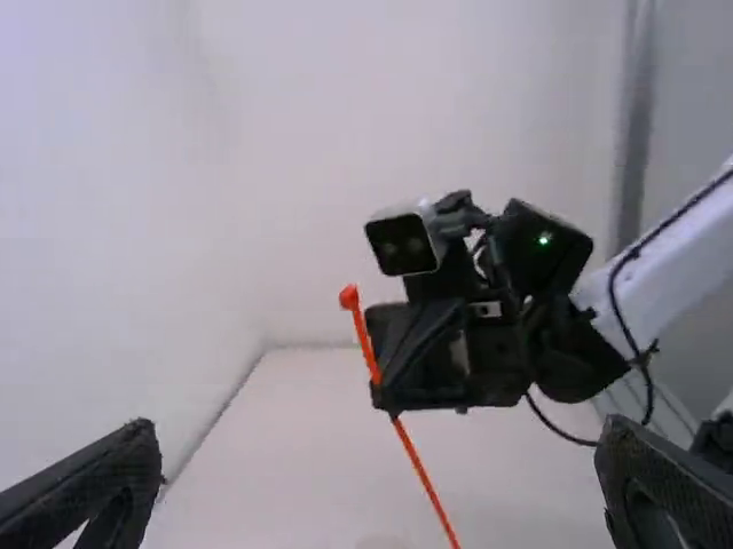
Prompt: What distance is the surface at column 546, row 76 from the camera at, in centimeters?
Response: 80.5

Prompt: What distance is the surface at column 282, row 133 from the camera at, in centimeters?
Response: 90.4

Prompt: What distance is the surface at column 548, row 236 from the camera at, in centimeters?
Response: 32.1

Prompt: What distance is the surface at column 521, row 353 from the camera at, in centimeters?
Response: 26.8

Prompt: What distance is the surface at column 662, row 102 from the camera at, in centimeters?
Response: 76.3

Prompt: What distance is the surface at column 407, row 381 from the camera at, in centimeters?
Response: 22.5

